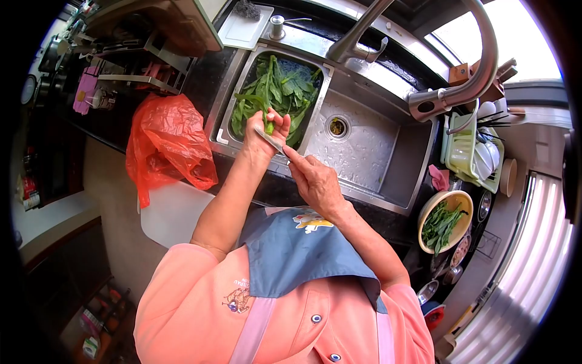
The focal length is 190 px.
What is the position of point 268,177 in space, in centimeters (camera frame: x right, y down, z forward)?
(-7.3, 0.1, 51.7)

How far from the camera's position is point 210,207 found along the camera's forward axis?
0.340m

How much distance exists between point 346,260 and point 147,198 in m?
0.600

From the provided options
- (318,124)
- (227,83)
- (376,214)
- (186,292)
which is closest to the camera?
(186,292)

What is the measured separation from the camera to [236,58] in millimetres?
448

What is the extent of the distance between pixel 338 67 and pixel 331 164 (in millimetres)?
389

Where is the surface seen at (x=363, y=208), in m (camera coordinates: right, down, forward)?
(0.223, 0.102, 0.565)

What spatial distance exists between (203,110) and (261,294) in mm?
486

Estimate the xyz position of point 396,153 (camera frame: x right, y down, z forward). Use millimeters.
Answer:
(476, -113, 769)

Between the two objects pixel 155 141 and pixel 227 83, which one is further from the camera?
pixel 227 83

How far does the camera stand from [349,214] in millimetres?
356

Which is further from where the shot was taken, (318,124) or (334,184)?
(318,124)

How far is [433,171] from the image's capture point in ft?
1.838

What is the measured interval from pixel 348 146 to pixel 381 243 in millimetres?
492

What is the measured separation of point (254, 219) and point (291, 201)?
0.408 feet

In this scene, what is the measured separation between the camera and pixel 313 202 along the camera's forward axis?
1.146ft

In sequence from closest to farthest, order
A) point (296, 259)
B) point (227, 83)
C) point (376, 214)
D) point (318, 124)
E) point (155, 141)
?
point (296, 259) → point (155, 141) → point (227, 83) → point (376, 214) → point (318, 124)

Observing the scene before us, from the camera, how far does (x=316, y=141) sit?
2.435ft

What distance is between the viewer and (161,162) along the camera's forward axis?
460 millimetres

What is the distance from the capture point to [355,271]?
19.0cm

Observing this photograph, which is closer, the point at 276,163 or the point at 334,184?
the point at 334,184

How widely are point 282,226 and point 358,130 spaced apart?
22.57 inches

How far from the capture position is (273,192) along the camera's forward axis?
53.0 cm
